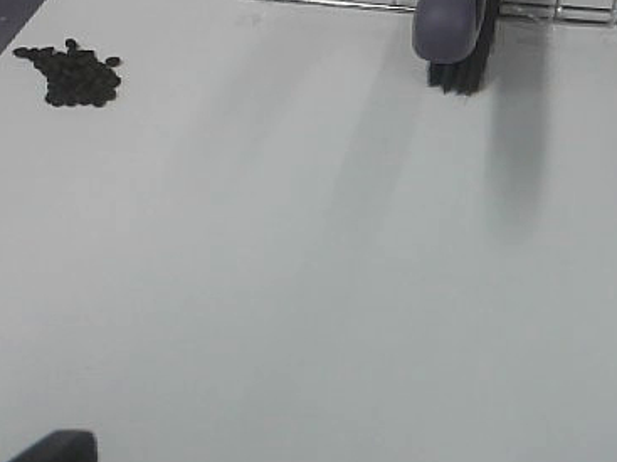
camera-to-spot at column 200, row 299 distance ... 17 in
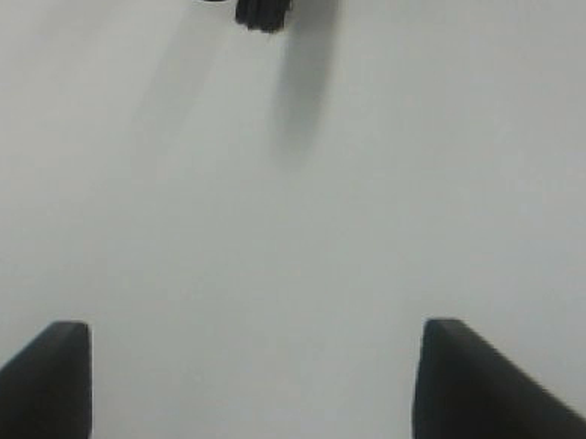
camera-to-spot at column 163, row 199 distance ... 17 in
